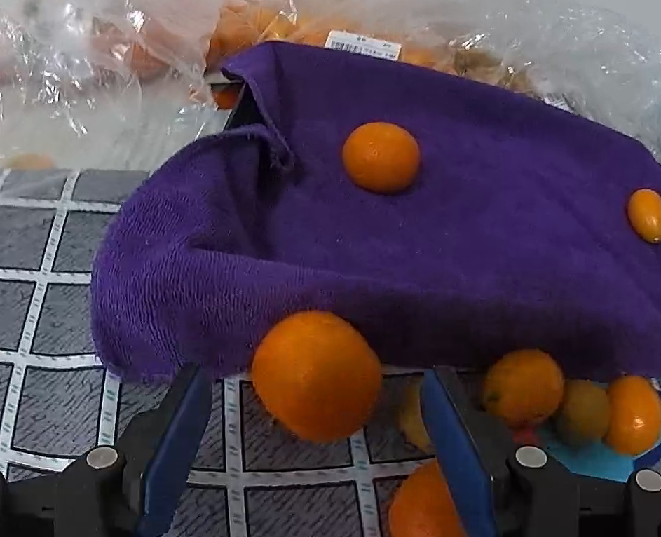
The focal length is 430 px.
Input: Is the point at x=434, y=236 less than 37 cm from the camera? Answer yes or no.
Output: yes
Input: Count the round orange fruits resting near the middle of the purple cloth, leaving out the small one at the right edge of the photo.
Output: There is one round orange fruit near the middle of the cloth.
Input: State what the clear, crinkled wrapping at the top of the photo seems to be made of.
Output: It seems to be made of thin, transparent plastic.
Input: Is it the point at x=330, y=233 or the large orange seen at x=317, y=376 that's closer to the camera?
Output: the large orange seen at x=317, y=376
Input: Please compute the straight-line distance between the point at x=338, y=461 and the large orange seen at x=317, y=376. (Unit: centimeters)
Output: 3.9 cm
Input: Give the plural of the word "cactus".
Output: Cacti or cactuses
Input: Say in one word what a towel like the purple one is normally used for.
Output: Drying
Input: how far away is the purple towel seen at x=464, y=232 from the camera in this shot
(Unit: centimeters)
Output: 21.6 cm
